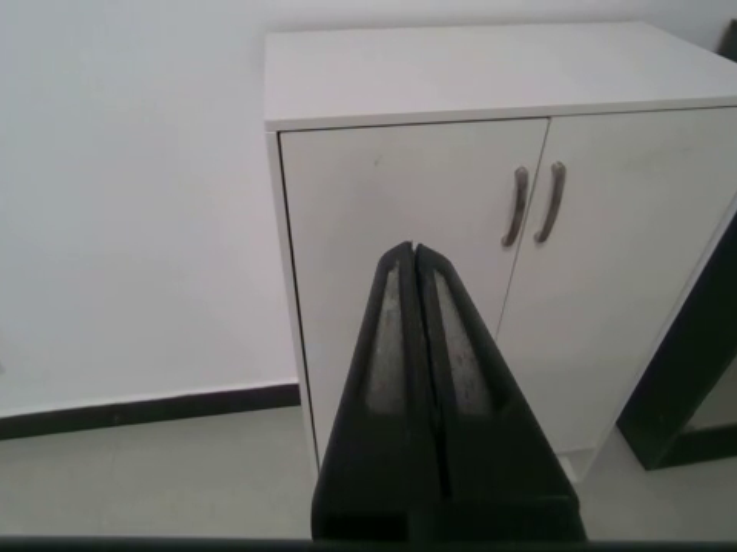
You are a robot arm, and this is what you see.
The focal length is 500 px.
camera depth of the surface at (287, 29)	62.9 centimetres
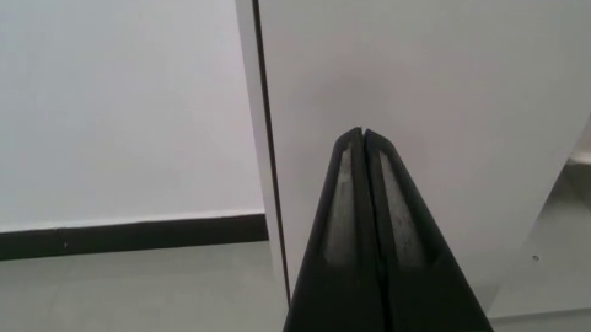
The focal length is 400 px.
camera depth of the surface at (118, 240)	75.7 centimetres
